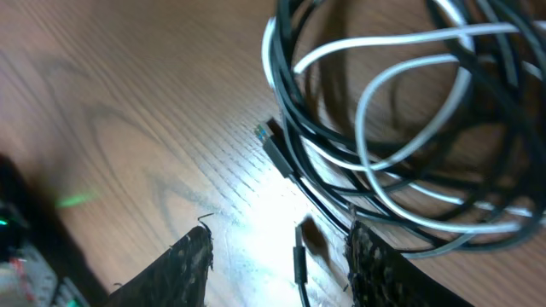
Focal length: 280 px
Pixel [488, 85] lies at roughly 0.124 m from the camera.
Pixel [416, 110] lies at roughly 0.149 m from the camera.
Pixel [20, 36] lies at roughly 0.315 m from the camera.
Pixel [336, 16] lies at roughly 0.161 m from the camera.
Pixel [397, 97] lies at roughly 0.152 m from the camera.
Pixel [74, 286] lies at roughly 0.305 m from the camera.
